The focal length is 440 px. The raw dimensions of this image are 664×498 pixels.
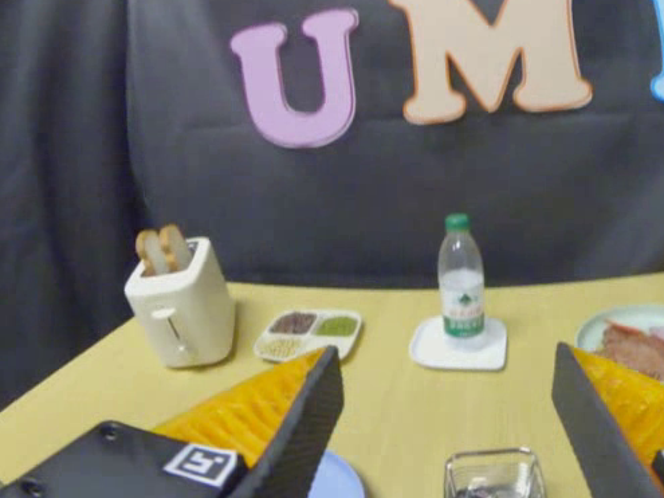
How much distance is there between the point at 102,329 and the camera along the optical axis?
45.96 inches

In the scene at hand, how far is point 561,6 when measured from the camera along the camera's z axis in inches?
22.12

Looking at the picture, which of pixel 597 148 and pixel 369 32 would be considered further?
pixel 369 32

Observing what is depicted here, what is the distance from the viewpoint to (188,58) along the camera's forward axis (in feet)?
2.981

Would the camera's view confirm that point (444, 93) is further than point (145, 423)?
Yes

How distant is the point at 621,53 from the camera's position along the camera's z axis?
21.74 inches

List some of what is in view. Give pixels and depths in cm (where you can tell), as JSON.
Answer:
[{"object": "food plate", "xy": [648, 342], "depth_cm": 45.4}, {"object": "water bottle", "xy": [460, 281]}, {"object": "white coaster", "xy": [459, 346], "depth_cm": 60.5}, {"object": "divided tray", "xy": [307, 334], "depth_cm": 72.0}, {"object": "toaster", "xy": [181, 304], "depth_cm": 63.7}, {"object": "yellow table", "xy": [392, 432], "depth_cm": 48.3}]

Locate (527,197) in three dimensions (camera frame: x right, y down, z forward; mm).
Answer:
(349, -101, 726)

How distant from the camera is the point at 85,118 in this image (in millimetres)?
1006

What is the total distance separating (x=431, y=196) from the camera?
0.799m

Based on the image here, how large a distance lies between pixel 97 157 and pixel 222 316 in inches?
27.10

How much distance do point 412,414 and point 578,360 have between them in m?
0.431

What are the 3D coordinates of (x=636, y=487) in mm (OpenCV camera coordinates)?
(56, 62, 62)

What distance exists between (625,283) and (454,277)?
36.2 cm

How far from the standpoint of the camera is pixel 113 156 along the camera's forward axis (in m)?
1.078

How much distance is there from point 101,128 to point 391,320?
0.929 metres

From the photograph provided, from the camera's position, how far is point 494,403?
0.490m
